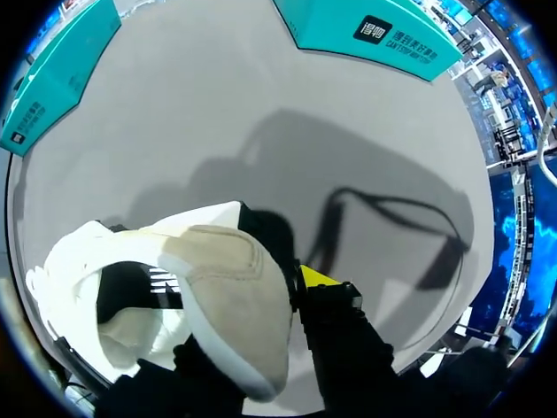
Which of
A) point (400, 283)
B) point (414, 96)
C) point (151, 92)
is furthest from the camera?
point (414, 96)

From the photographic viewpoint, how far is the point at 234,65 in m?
0.194

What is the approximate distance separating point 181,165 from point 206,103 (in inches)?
3.18

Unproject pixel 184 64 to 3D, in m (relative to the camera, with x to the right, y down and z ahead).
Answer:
(-0.137, -0.204, 0.183)

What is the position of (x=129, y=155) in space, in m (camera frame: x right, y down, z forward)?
(-0.180, -0.061, 0.166)

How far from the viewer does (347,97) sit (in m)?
0.216

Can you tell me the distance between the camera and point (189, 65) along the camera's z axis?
184 millimetres

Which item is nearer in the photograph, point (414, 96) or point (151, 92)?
point (151, 92)

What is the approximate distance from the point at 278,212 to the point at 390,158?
172mm

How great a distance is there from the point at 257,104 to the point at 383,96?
8.22 inches

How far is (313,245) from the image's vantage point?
0.193m

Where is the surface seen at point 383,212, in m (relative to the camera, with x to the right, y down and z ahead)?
(0.132, 0.006, 0.210)

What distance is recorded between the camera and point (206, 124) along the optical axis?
184 mm

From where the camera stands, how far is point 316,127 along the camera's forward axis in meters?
0.204

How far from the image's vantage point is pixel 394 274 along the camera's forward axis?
207 mm

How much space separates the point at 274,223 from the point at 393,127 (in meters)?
0.228

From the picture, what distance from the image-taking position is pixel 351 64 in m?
0.225

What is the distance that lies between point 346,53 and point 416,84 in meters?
0.186

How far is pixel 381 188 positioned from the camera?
0.212m

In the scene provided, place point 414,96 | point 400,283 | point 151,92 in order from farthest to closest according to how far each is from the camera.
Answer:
point 414,96 → point 400,283 → point 151,92

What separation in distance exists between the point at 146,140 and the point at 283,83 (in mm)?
185

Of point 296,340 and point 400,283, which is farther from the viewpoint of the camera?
point 400,283
